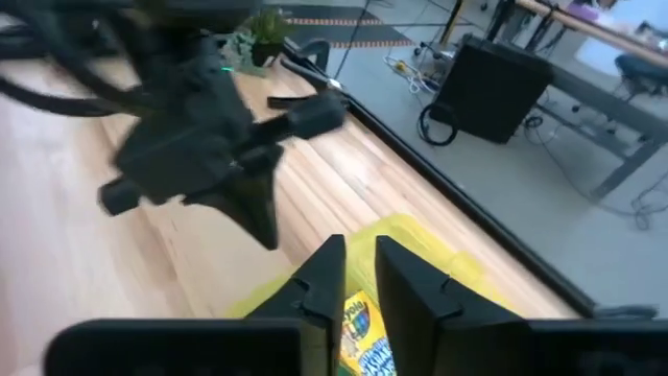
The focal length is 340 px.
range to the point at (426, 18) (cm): 395.6
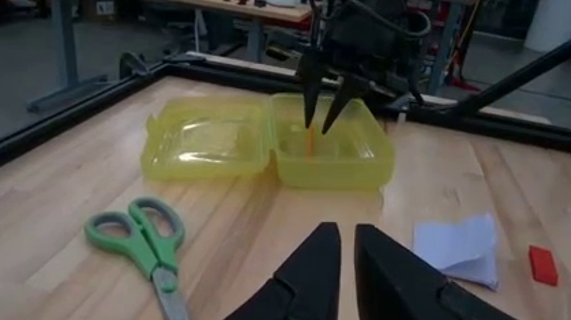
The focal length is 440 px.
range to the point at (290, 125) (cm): 63.2
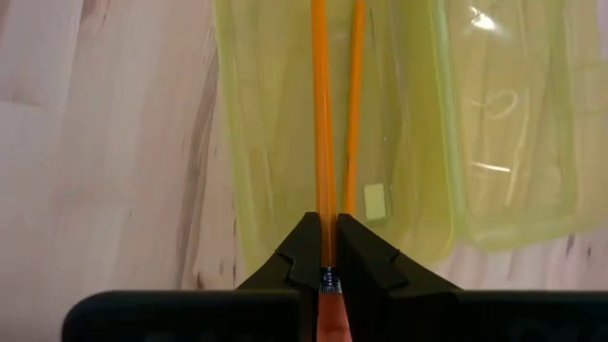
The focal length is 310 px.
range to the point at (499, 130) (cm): 24.8
